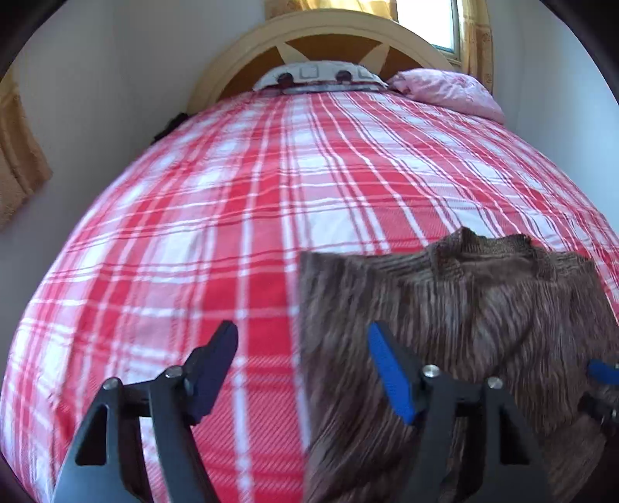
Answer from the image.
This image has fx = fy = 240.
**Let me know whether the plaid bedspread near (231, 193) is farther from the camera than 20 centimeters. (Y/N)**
Y

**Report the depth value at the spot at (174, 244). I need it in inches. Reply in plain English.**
Relative to the camera, the spot at (174, 244) sits at a depth of 9.4 inches.

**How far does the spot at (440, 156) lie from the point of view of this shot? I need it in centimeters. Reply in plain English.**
Measured from the camera, the spot at (440, 156) is 35.1 centimeters away.

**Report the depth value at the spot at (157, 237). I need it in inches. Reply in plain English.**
The spot at (157, 237) lies at roughly 9.9 inches from the camera.

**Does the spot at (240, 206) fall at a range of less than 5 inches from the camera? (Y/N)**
N

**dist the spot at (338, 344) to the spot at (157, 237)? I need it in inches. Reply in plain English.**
The distance of the spot at (338, 344) from the spot at (157, 237) is about 9.6 inches.

